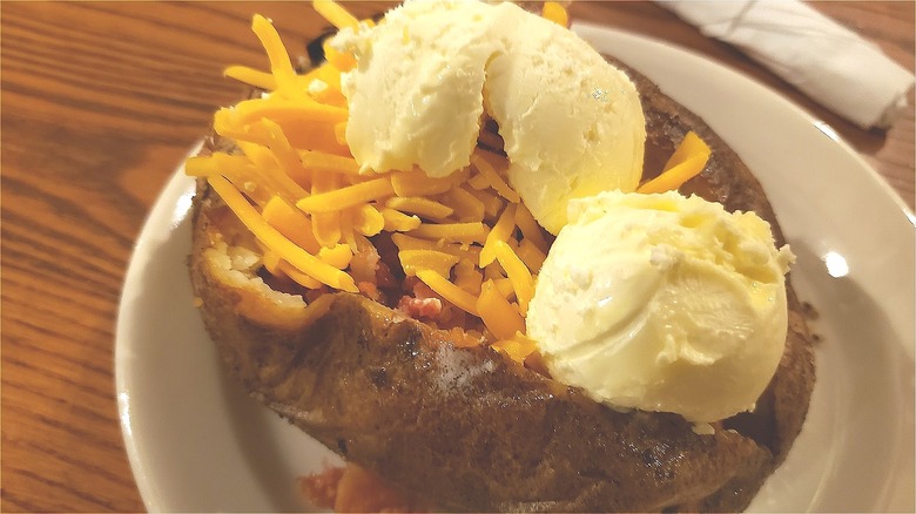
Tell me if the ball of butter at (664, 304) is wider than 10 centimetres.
no
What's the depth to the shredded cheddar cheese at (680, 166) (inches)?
Relative to the camera, the shredded cheddar cheese at (680, 166) sits at a depth of 8.3 inches.
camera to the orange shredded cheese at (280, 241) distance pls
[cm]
From the lens, the orange shredded cheese at (280, 241) is about 19.8 centimetres away.
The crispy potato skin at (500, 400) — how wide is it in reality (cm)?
The estimated width of the crispy potato skin at (500, 400) is 9.0 centimetres.
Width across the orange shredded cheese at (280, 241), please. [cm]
Width-wise, the orange shredded cheese at (280, 241) comes in at 0.4 centimetres.
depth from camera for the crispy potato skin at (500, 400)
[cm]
The depth of the crispy potato skin at (500, 400) is 18.5 centimetres.
